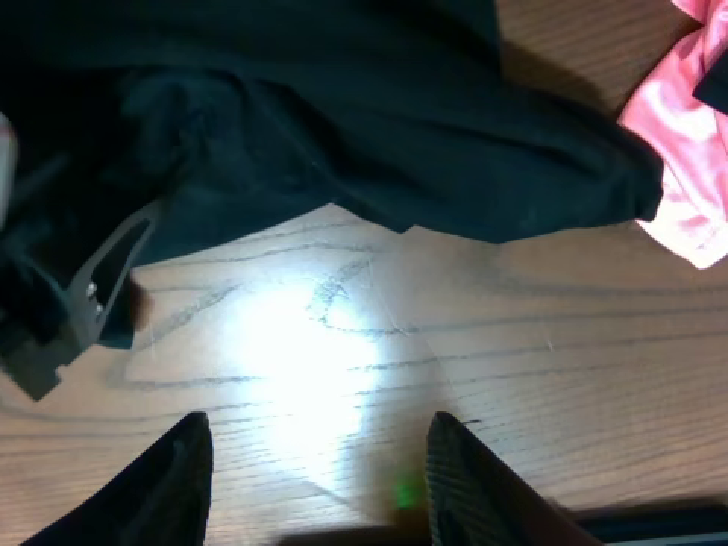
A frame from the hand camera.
[request] If the pink garment at column 727, row 182 slid sideways at a constant speed, which way, right or left, would get it out of the photo later?
[reply] left
[request] If the pink garment at column 727, row 182 were pushed to the right in the image, would it end up nearer the photo's centre?
[reply] no
